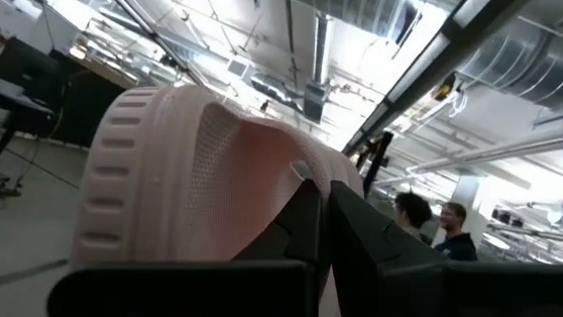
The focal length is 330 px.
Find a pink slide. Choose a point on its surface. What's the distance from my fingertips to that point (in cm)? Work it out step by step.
Where the fingertips would meet: pixel (329, 198), depth ≈ 11.0 cm
Pink slide: pixel (223, 164), depth ≈ 12.0 cm
Forward = object depth − fingertip depth = 12.0 − 11.0 = 1.0 cm
Right of the fingertips ≈ -3.8 cm
Down from the fingertips ≈ -1.1 cm
Straight-line distance = √(forward² + right² + down²) = √(1.0² + (-3.8)² + (-1.1)²) = 4.1 cm
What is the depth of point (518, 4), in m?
1.24
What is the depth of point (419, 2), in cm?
205.5
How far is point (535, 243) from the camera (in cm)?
461.5
